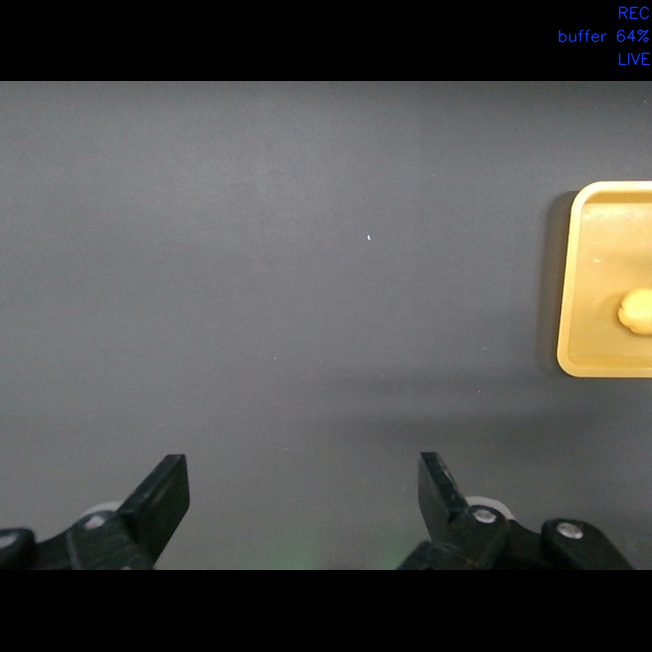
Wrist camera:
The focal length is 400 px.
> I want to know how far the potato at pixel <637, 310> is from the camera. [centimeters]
Estimated at 55.0 centimetres.
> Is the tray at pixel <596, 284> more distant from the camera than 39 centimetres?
Yes.
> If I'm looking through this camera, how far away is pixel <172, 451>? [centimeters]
Somewhere near 61.4 centimetres.
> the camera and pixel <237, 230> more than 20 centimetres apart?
Yes.
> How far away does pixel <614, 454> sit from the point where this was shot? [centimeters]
I'd estimate 59.7 centimetres.
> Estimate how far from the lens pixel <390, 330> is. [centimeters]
About 57.5 centimetres.
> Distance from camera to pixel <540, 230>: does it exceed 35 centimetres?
Yes.
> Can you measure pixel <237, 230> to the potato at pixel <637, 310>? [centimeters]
The distance is about 57.4 centimetres.
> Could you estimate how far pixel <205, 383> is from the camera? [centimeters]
59.5 centimetres or so.
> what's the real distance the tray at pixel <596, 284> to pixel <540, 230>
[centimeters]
~11.3 centimetres
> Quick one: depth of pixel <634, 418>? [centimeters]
The depth is 58.7 centimetres.
